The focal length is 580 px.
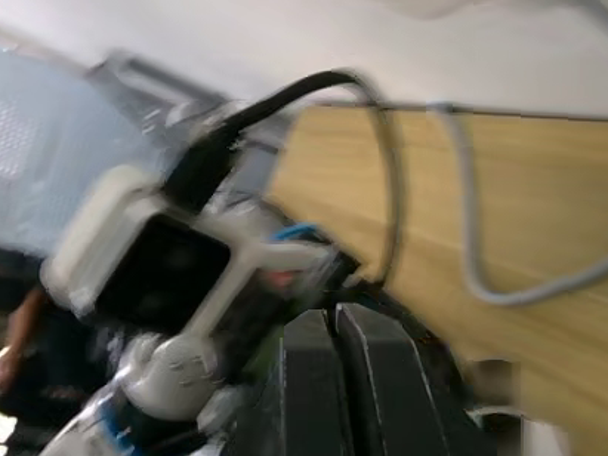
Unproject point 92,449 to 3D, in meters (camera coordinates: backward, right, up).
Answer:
(-0.334, -0.126, -0.132)

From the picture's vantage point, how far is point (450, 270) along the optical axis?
45.1 centimetres

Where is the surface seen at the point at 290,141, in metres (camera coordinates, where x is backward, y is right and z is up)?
(-0.782, -0.019, 0.113)

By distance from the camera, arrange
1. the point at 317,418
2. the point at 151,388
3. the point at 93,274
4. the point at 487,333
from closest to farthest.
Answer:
the point at 317,418
the point at 93,274
the point at 151,388
the point at 487,333

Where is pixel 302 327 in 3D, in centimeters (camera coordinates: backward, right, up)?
(-8.8, 0.0, -1.5)

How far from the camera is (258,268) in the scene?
8.15 inches

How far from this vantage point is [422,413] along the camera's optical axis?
0.067m

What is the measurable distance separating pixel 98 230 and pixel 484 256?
315mm

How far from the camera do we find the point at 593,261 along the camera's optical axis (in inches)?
13.82

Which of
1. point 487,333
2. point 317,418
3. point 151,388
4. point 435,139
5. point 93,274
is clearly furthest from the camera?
point 435,139

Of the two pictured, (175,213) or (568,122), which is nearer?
(175,213)

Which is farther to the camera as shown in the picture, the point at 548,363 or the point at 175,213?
the point at 548,363

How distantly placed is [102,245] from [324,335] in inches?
4.49

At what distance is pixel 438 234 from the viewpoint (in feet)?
1.555

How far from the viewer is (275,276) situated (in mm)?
210

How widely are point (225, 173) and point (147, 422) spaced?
17.7cm

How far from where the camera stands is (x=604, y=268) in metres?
0.341

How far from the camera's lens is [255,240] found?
208mm

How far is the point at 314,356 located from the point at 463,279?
0.379 m

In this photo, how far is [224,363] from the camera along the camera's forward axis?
19.9 centimetres

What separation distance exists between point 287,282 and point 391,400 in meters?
0.140
